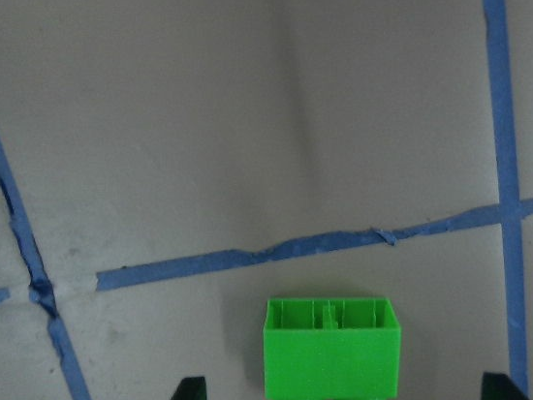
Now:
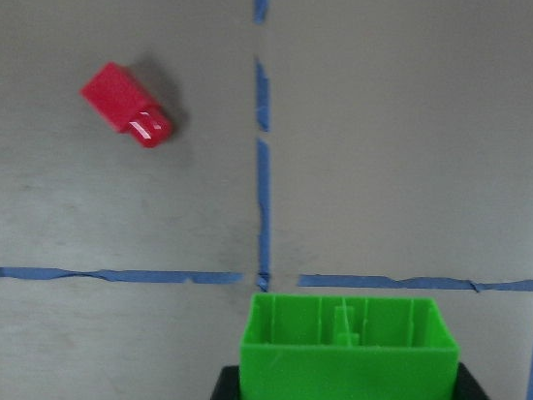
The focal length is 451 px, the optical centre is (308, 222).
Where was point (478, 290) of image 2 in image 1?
[391, 241]
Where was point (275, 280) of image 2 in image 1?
[59, 288]
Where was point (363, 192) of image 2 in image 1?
[153, 116]
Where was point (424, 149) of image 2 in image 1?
[235, 16]
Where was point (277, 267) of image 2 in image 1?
[57, 269]
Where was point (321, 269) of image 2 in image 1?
[127, 258]
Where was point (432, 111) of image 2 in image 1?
out of view
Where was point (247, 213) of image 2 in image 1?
out of view
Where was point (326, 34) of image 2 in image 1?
out of view
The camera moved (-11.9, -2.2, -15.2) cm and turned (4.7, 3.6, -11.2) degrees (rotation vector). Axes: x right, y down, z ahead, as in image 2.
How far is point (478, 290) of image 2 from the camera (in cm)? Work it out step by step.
Match in image 1: (391, 241)
Lens distortion: small
Corrected for the turn = (391, 241) rotated by (-4.7, -3.6, 11.2) degrees = (354, 291)
Parallax in x = 354 - 478 = -124 px
Pixels from centre = 354 - 308 = 46 px
Depth = (focal length * move right - pixels from centre * move ahead) / parallax = (451 * (-11.9) - 46 * (-15.2)) / (-124) = (-5366.9 - (-699.2)) / (-124) = -4667.7 / (-124) = 37.6 cm
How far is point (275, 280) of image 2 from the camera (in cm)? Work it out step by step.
Match in image 1: (59, 288)
Lens distortion: small
Corrected for the turn = (59, 288) rotated by (-4.7, -3.6, 11.2) degrees = (5, 274)
Parallax in x = 5 - 275 = -270 px
Pixels from centre = 5 - 308 = -303 px
Depth = (focal length * move right - pixels from centre * move ahead) / parallax = (451 * (-11.9) - (-303) * (-15.2)) / (-270) = (-5366.9 - 4605.6) / (-270) = -9972.5 / (-270) = 36.9 cm
